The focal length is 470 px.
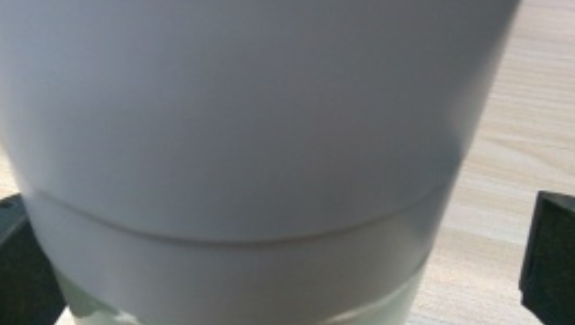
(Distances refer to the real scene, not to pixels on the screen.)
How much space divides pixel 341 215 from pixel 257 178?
0.015 m

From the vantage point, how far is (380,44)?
0.052m

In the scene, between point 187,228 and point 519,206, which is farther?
point 519,206

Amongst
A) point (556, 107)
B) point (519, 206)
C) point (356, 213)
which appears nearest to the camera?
point (356, 213)

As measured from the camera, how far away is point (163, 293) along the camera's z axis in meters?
0.070

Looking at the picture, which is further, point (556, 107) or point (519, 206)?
point (556, 107)

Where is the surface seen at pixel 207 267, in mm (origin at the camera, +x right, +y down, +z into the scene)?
(-11, 15, 66)

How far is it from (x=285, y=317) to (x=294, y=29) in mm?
48

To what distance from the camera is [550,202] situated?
87mm

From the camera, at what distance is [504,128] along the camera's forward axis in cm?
30.3

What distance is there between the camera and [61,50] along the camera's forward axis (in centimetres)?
4.8

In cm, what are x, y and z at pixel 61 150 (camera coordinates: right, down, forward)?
(-2.9, -0.2, 5.8)

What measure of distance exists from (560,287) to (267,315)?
52 millimetres

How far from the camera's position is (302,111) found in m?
0.053

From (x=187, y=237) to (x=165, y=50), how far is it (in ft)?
0.087

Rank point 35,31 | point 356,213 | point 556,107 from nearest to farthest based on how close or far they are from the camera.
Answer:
point 35,31
point 356,213
point 556,107

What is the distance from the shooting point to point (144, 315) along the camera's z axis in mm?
75

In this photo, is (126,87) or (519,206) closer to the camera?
(126,87)

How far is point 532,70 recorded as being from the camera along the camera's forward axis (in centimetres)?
36.6

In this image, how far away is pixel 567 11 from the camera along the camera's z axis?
1.503 ft

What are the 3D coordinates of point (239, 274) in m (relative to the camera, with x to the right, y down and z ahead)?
(-0.007, 0.016, 0.067)

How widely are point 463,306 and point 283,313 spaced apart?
5.85 inches

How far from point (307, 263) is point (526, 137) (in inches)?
10.63
